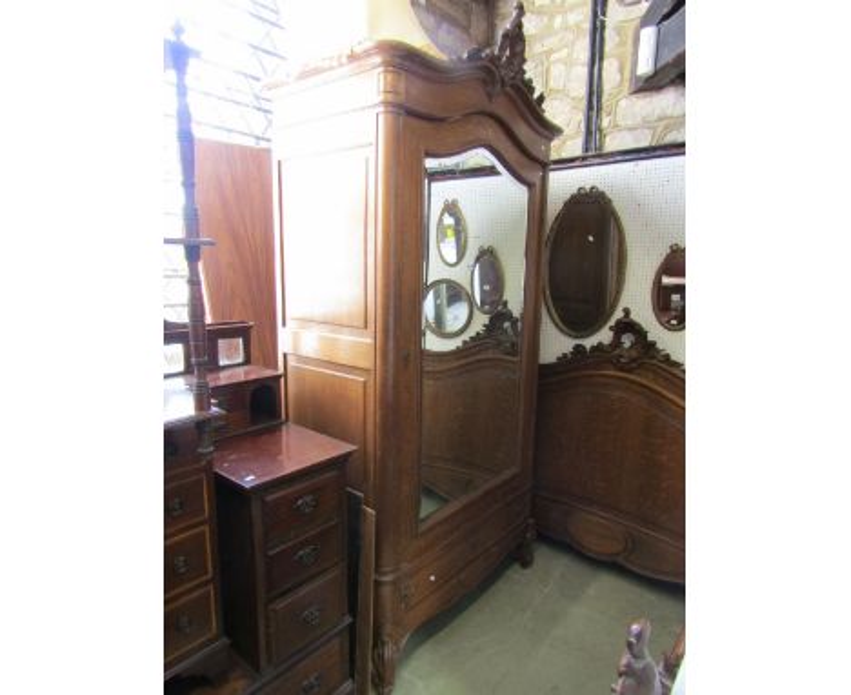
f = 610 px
Between the carved scroll ornament at (622, 346) and the mahogany chest of drawers at (190, 543), the one closer to the camera is the mahogany chest of drawers.
